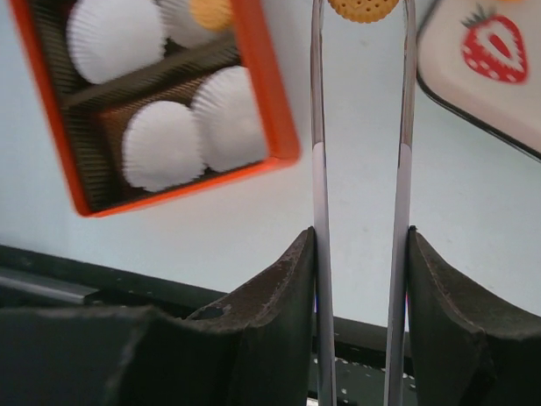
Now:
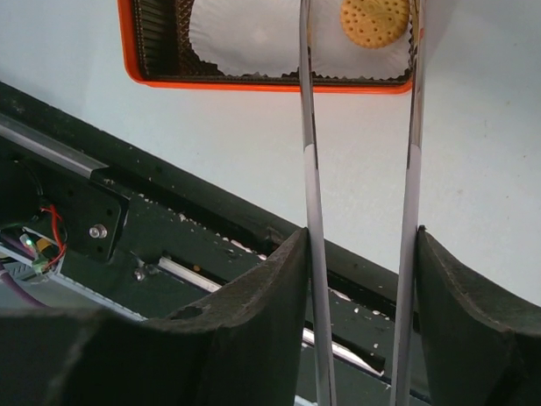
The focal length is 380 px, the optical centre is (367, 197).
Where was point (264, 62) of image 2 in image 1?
[183, 173]
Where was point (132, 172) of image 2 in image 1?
[115, 289]
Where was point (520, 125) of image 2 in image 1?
[392, 160]
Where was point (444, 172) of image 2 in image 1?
[347, 217]
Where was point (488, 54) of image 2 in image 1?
[347, 113]
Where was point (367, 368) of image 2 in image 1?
out of view
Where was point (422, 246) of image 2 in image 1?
on the gripper
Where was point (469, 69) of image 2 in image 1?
[337, 129]
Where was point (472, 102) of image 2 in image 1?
[348, 153]
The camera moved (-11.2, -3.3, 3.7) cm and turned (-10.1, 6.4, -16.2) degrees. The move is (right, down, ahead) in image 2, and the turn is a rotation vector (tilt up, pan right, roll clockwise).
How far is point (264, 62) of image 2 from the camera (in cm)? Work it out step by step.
In image 1: (183, 173)
Lens distortion: small
Without the rotation = (183, 173) rotated by (10.1, -6.4, 16.2) degrees = (145, 38)
Parallax in x = 145 - 264 = -119 px
Pixels from centre = 145 - 367 = -222 px
Depth = (focal length * move right - pixels from centre * move ahead) / parallax = (380 * (-11.2) - (-222) * 3.7) / (-119) = (-4256 - (-821.4)) / (-119) = -3434.6 / (-119) = 28.9 cm
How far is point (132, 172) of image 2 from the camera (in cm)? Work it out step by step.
In image 1: (115, 289)
Lens distortion: small
Without the rotation = (115, 289) rotated by (10.1, -6.4, 16.2) degrees = (45, 141)
Parallax in x = 45 - 132 = -87 px
Pixels from centre = 45 - 367 = -322 px
Depth = (focal length * move right - pixels from centre * move ahead) / parallax = (380 * (-11.2) - (-322) * 3.7) / (-87) = (-4256 - (-1191.4)) / (-87) = -3064.6 / (-87) = 35.2 cm
